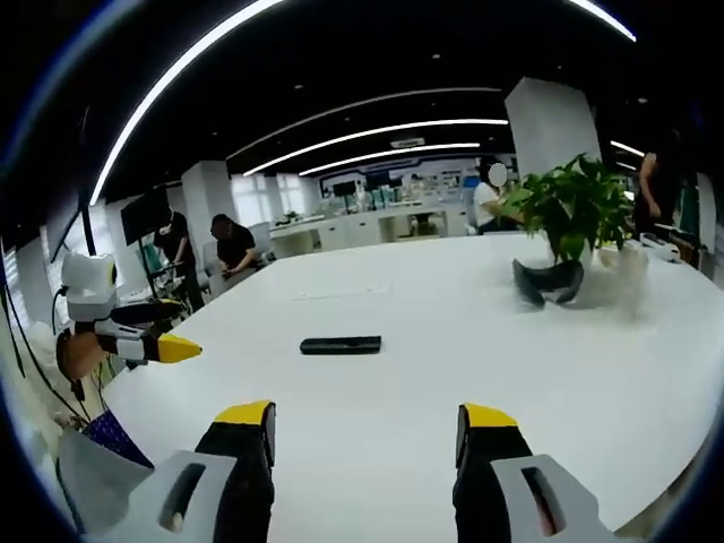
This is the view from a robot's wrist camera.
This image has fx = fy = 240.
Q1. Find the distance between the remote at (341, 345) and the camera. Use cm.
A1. Looks like 40.6 cm.

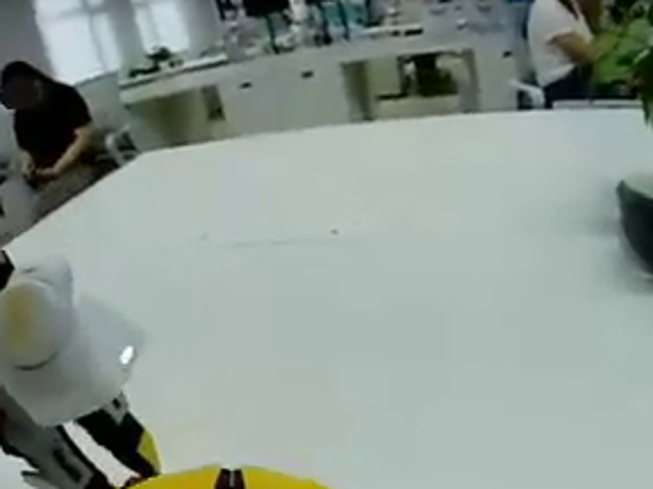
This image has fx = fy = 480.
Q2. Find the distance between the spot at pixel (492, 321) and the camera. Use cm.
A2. Looks like 43.3 cm.

